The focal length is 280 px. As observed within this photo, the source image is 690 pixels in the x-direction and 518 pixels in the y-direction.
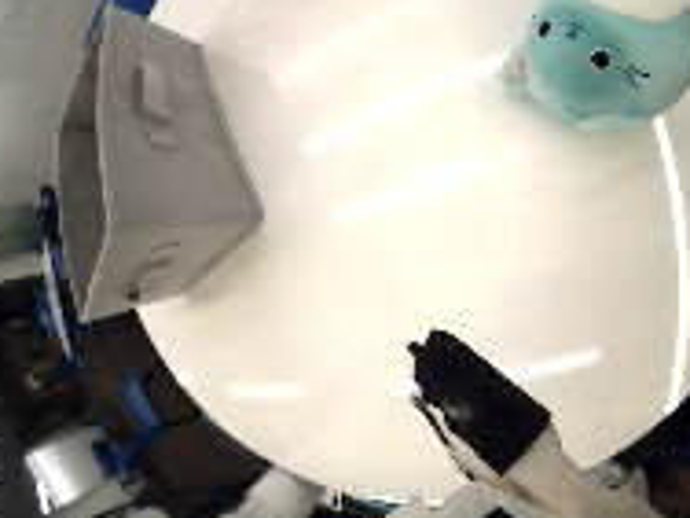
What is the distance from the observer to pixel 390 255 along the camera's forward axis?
0.769 feet

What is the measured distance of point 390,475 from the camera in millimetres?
274

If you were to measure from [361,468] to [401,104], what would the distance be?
40.2cm

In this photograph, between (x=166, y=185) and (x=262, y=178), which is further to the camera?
(x=262, y=178)

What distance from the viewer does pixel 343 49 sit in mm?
224

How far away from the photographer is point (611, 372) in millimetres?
152

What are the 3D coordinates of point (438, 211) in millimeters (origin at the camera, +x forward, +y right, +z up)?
(209, 75, 38)

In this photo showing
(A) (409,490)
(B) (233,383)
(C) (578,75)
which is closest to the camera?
(C) (578,75)

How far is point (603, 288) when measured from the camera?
0.151m

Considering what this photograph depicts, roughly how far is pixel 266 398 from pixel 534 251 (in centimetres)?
35.9

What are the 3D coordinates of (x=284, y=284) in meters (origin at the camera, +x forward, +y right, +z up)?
(0.297, -0.066, -0.028)

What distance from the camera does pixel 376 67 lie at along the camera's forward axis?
213 millimetres

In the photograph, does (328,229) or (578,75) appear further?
(328,229)

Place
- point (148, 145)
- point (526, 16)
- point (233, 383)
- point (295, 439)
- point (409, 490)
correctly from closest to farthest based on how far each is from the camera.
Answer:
1. point (526, 16)
2. point (148, 145)
3. point (409, 490)
4. point (295, 439)
5. point (233, 383)

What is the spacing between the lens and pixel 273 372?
330 millimetres

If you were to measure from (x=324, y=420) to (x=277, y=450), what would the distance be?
0.442 ft

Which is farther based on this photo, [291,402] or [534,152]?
[291,402]

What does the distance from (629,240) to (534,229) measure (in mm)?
79

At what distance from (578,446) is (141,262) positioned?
440mm

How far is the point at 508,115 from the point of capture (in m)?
0.168

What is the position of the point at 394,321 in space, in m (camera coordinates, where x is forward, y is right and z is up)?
(0.242, 0.044, -0.057)

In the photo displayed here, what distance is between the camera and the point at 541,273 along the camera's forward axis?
6.89 inches

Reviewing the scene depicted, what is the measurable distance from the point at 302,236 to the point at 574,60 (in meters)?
0.260
